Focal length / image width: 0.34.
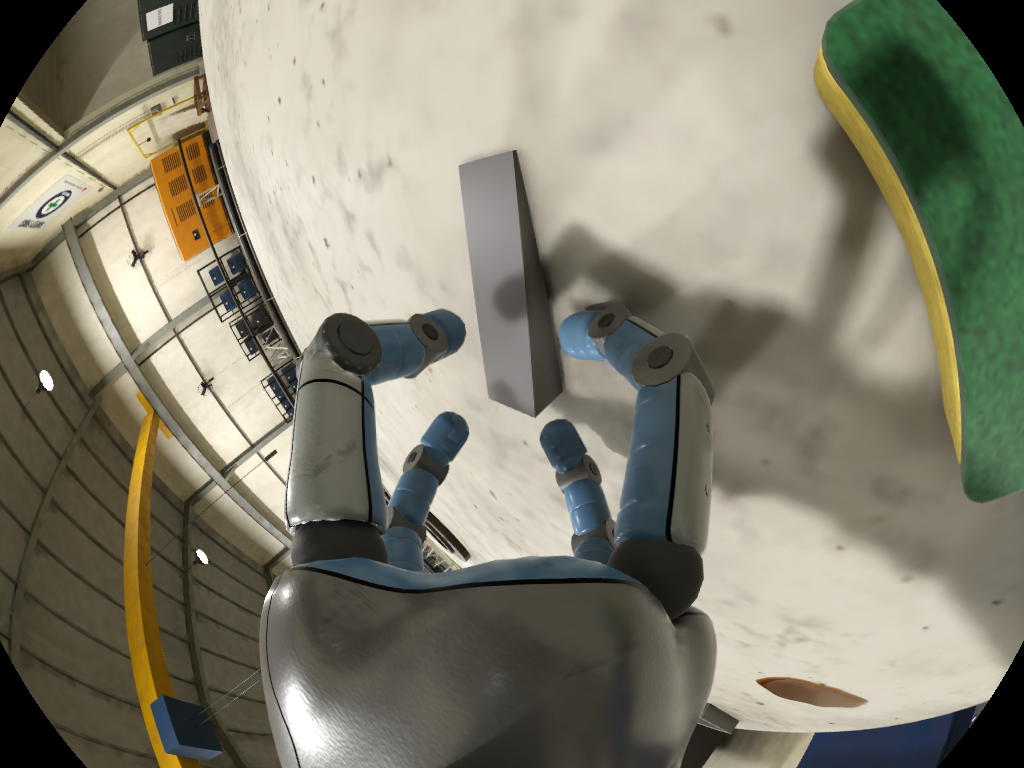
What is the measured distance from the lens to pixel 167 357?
8.105 meters

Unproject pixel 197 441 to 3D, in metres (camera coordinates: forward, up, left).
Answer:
(9.759, -2.334, 12.767)

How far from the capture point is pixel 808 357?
0.069m

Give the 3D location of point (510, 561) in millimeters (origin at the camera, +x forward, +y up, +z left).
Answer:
(36, -20, 0)

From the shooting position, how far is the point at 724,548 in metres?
0.132

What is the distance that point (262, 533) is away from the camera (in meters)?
12.994

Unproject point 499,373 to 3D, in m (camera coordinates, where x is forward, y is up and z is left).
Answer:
(0.146, 0.004, 0.005)

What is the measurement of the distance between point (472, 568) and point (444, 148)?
13.9cm

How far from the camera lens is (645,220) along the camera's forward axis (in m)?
0.083

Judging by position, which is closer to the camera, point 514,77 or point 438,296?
point 514,77

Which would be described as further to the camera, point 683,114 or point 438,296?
point 438,296

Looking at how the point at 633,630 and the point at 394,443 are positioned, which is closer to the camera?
the point at 633,630

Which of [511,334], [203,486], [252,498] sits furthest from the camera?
[252,498]

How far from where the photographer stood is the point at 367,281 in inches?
9.12

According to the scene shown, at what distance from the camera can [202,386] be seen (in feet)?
30.150

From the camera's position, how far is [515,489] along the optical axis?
0.261 meters

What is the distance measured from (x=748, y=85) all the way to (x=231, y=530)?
19.076 meters

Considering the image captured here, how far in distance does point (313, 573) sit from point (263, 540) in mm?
19805

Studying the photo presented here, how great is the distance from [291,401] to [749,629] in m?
10.519

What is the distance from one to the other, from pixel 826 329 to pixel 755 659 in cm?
28.4

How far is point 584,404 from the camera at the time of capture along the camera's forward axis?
0.147 metres

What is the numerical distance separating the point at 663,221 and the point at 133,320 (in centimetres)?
1495.0

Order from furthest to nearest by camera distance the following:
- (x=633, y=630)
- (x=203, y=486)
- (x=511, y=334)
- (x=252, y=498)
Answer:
(x=252, y=498)
(x=203, y=486)
(x=511, y=334)
(x=633, y=630)
